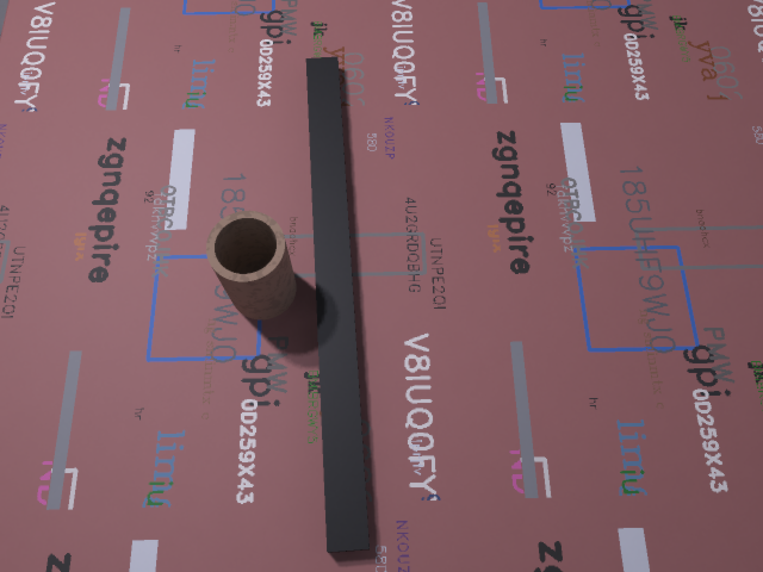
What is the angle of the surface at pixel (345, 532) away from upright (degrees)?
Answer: 90 degrees
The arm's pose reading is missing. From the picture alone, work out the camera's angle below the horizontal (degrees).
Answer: 68 degrees
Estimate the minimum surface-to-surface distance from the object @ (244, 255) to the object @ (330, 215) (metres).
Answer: 0.010 metres
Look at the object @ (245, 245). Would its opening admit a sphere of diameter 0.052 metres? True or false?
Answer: false
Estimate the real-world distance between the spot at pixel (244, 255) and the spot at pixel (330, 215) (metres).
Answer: 0.050 metres
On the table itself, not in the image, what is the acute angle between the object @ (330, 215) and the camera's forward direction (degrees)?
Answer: 5 degrees
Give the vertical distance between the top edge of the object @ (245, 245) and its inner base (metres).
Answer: 0.046 metres
